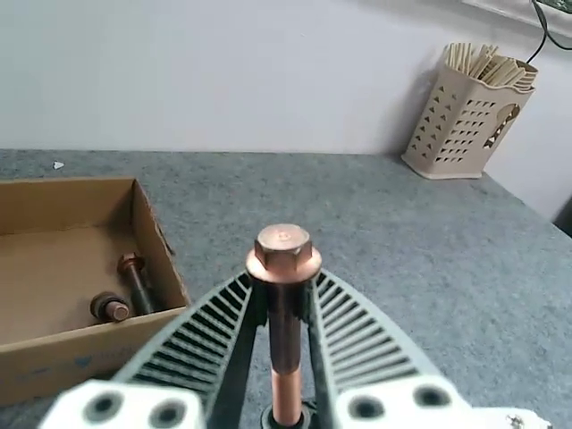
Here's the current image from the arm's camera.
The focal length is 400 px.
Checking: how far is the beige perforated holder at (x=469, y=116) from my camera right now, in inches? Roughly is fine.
24
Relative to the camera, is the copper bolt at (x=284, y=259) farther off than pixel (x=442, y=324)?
no
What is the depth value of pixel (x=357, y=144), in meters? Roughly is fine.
0.63
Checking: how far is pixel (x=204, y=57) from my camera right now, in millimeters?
439
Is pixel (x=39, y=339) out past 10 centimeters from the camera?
yes
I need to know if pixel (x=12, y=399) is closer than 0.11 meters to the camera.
no
